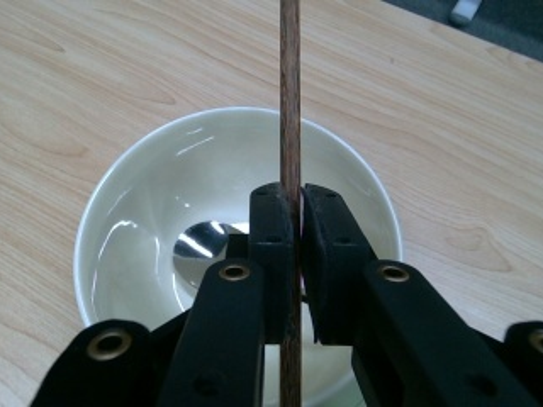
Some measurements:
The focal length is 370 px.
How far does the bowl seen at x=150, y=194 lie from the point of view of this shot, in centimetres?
16.7 centimetres
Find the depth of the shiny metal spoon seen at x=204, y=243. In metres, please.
0.182 metres
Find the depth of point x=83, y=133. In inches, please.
9.3 inches
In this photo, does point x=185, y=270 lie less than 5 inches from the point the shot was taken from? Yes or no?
no
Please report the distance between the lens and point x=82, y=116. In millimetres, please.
241 millimetres
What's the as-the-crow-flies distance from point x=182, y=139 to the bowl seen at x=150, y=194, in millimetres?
29 millimetres
